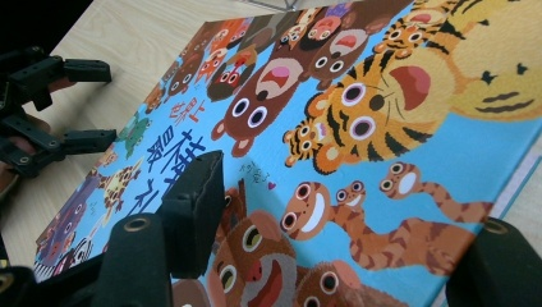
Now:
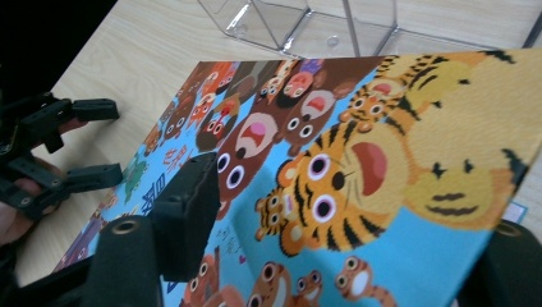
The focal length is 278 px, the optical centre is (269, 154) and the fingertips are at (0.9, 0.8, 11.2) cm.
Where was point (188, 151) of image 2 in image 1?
[199, 103]
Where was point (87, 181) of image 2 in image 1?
[84, 144]
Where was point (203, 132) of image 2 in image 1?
[216, 83]
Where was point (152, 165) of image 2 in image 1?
[156, 120]
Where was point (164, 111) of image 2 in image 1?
[166, 71]
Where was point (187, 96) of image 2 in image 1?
[193, 54]
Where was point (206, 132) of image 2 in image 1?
[219, 83]
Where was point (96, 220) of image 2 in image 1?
[93, 177]
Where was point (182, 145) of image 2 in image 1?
[190, 98]
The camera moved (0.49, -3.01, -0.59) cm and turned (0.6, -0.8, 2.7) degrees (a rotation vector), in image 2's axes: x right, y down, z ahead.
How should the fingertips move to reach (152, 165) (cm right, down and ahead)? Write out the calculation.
Match in image 1: (156, 120)
Lens distortion: small
Without the rotation = (156, 120) rotated by (-0.6, 0.8, -2.7) degrees = (159, 128)
Parallax in y = 128 - 165 = -37 px
Pixels from centre = 128 - 154 = -26 px
Depth = (focal length · move down - pixels from centre · move ahead) / parallax = (278 · (-3.01) - (-26) · (-0.59)) / (-37) = (-836.78 - 15.34) / (-37) = -852.12 / (-37) = 23.0 cm
Right of the camera = (x - centre x) · depth / focal length = (152 - 269) · 23.0 / 278 = -9.7 cm
Down from the camera = (y - centre y) · depth / focal length = (165 - 154) · 23.0 / 278 = 0.9 cm
Offset = (right, down, depth) - fingertips = (-9.7, 0.9, 23.0) - (0.9, 0.8, 11.2) = (-10.6, 0.1, 11.8) cm
Would the fingertips close on that exact spot? no
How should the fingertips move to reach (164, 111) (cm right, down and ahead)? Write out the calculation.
Match in image 1: (166, 71)
Lens distortion: small
Without the rotation = (166, 71) rotated by (-0.6, 0.8, -2.7) degrees = (167, 79)
Parallax in y = 79 - 111 = -32 px
Pixels from centre = 79 - 154 = -75 px
Depth = (focal length · move down - pixels from centre · move ahead) / parallax = (278 · (-3.01) - (-75) · (-0.59)) / (-32) = (-836.78 - 44.25) / (-32) = -881.03 / (-32) = 27.5 cm
Right of the camera = (x - centre x) · depth / focal length = (164 - 269) · 27.5 / 278 = -10.4 cm
Down from the camera = (y - centre y) · depth / focal length = (111 - 154) · 27.5 / 278 = -4.3 cm
Offset = (right, down, depth) - fingertips = (-10.4, -4.3, 27.5) - (0.9, 0.8, 11.2) = (-11.3, -5.1, 16.3) cm
Would the fingertips close on that exact spot? no
